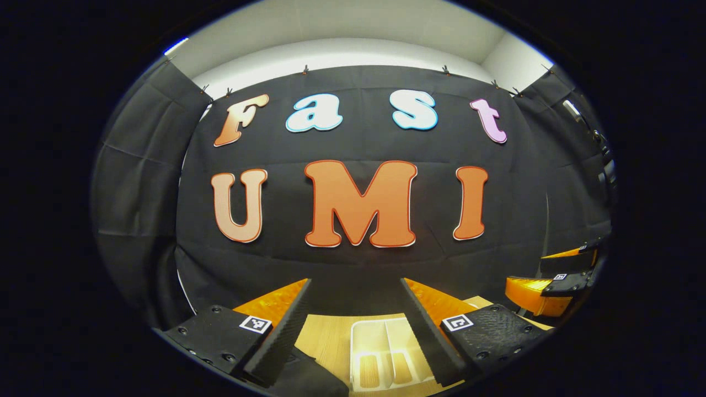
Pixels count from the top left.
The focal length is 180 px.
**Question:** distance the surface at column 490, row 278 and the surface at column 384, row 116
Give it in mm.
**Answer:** roughly 917 millimetres

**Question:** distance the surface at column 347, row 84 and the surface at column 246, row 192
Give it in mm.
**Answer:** roughly 674 millimetres

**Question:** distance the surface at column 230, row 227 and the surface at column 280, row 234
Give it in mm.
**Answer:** roughly 251 millimetres

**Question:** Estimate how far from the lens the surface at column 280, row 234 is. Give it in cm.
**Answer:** roughly 58.9 centimetres

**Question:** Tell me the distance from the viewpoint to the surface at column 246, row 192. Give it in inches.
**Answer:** roughly 23.9 inches

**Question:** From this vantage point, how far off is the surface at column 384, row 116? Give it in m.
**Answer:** roughly 0.593 metres

